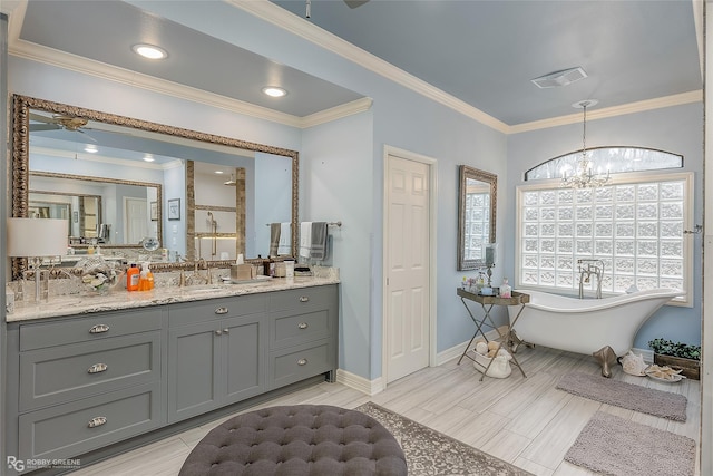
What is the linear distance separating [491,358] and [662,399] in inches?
52.5

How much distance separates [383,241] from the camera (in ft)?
10.8

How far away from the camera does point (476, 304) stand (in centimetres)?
450

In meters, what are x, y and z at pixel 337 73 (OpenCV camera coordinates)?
(-0.15, -1.28, 2.86)

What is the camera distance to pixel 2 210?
176 centimetres

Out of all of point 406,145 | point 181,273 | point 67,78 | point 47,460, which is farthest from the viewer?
point 406,145

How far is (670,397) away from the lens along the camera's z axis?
10.1 feet

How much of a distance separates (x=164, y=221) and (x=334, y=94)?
1.72 metres

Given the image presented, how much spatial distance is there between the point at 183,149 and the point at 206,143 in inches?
7.6

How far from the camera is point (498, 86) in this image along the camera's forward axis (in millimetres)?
3643

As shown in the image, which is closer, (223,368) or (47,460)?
(47,460)

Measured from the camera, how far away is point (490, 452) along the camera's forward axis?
2.34 metres

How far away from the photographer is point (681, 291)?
3629 millimetres

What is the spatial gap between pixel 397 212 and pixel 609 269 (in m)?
2.80

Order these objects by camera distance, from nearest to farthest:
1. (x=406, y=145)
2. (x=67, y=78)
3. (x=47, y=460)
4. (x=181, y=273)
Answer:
(x=47, y=460), (x=67, y=78), (x=181, y=273), (x=406, y=145)

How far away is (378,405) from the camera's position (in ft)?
9.73

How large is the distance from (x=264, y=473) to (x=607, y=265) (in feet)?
14.7

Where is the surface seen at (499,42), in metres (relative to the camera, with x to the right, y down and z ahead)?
(1.10, -1.50, 2.82)

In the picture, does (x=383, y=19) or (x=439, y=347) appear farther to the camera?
(x=439, y=347)

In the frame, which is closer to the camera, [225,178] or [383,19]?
[383,19]

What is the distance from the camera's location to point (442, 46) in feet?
9.46

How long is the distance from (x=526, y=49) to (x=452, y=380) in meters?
2.93

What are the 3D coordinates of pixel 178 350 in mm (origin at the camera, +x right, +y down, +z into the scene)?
(-1168, 739, 2418)
